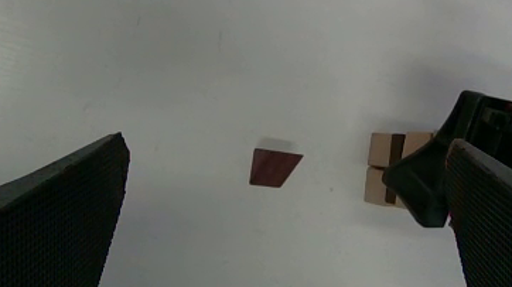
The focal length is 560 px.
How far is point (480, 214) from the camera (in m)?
0.118
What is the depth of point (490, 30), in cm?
60.4
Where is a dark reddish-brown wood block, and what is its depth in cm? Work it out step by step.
Position in the image: (273, 166)
Edge pixels: (253, 166), (292, 171)
Size in the image = sqrt((292 - 253)^2 + (171 - 166)^2) = 39 px
Physical size ≈ 3.3 cm
Depth = focal length * physical size / size in the image = 560 * 3.3 / 39 = 47.4 cm
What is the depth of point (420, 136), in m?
0.453
